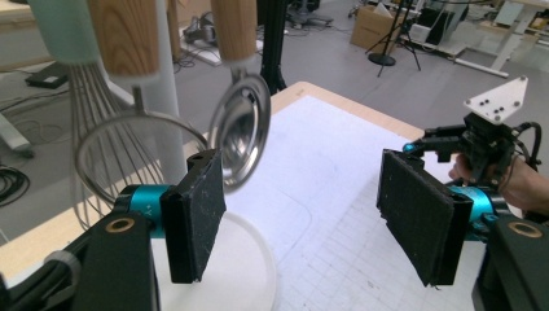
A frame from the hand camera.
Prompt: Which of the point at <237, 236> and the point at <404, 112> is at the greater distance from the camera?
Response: the point at <404, 112>

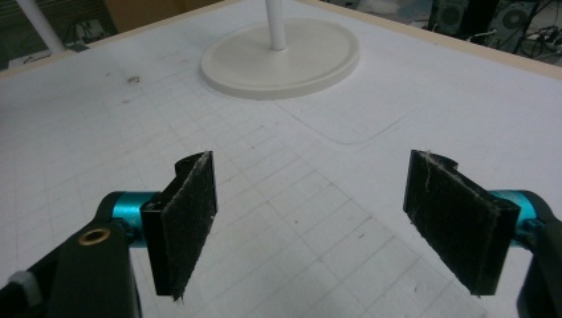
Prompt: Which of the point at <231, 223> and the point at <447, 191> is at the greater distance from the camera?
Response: the point at <231, 223>

